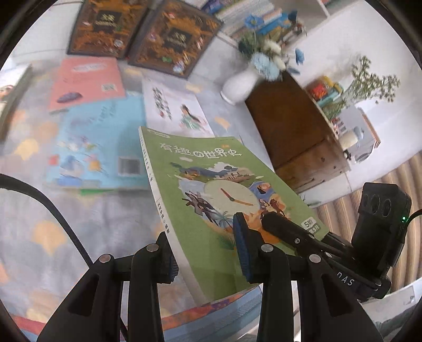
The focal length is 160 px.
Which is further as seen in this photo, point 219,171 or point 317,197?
point 317,197

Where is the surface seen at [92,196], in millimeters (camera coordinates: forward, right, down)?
(187, -165, 29)

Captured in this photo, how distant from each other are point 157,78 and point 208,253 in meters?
0.450

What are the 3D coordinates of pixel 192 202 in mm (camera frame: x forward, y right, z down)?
(130, -13, 22)

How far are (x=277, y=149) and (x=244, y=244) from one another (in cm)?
50.7

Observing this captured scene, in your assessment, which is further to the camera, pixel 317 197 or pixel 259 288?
pixel 317 197

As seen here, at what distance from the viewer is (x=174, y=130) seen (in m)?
0.308

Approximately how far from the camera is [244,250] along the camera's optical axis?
8.0cm

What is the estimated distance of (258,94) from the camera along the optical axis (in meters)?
0.583

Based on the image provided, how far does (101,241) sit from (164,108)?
0.279 meters

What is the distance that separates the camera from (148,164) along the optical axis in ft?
0.494

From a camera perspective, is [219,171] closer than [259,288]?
Yes

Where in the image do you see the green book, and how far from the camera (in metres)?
[211,200], 0.146 metres

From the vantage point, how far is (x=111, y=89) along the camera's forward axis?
25.5cm

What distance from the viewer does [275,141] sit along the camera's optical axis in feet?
1.736

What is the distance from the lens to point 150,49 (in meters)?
0.327

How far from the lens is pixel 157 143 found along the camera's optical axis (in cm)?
19.1

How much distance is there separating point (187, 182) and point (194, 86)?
431 millimetres
